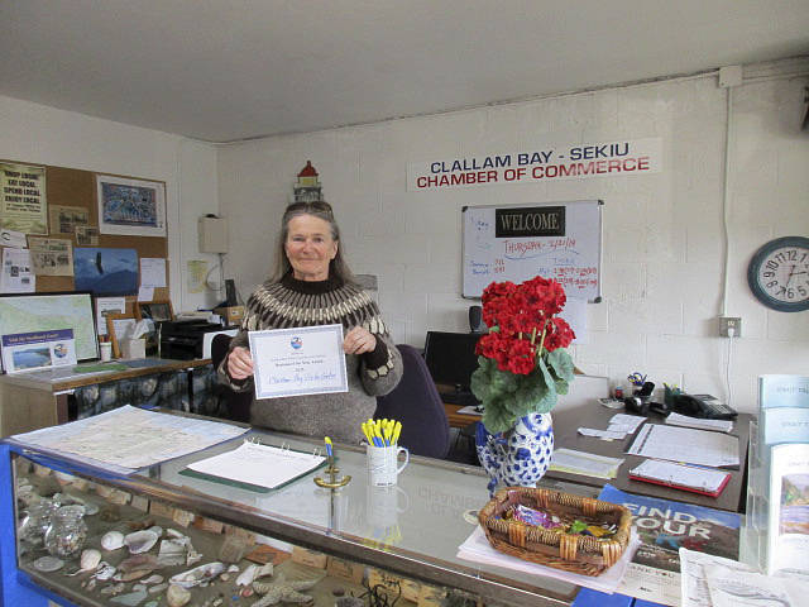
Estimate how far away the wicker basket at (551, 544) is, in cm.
85.3
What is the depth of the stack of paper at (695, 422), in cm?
252.3
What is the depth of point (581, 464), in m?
1.90
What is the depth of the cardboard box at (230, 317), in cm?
449.6
